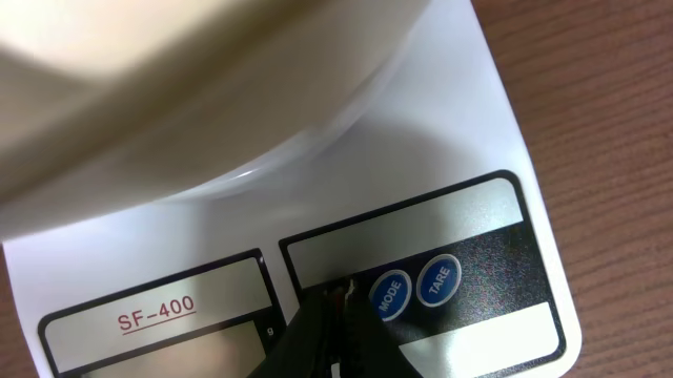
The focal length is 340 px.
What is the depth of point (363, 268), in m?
0.093
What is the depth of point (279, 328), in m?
0.094
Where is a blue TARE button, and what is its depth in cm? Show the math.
Position in the image: (437, 284)
Edges: (427, 304), (451, 255)
Span in the image = sqrt((451 - 427)^2 + (304 - 255)^2) = 55 px
Actual span ≈ 1.5 cm
Distance from the camera = focal length * actual span / span in the image = 340 * 1.5 / 55 = 9.3 cm
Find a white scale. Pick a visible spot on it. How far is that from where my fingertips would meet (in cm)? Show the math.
Where the fingertips would meet: pixel (335, 310), depth ≈ 9.5 cm
White scale: pixel (158, 287), depth ≈ 9.5 cm
Ahead = object depth - fingertip depth = 9.5 - 9.5 = 0.0 cm
Right of the fingertips ≈ -5.0 cm
Down from the fingertips ≈ -0.6 cm
Distance = sqrt(ahead^2 + right^2 + down^2) = sqrt(0.0^2 + (-5.0)^2 + (-0.6)^2) = 5.0 cm
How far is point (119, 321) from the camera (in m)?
0.095
